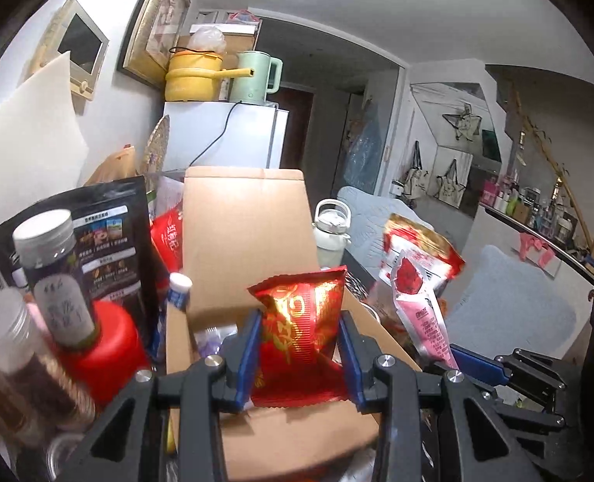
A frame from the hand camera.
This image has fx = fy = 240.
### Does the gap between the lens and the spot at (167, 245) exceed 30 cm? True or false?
True

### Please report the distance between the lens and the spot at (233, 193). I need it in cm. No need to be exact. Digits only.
40

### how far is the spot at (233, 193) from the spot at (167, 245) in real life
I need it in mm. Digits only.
165

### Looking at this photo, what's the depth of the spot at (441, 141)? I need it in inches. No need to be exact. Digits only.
76

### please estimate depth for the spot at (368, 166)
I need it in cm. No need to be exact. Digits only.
204

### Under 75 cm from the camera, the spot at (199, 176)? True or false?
True

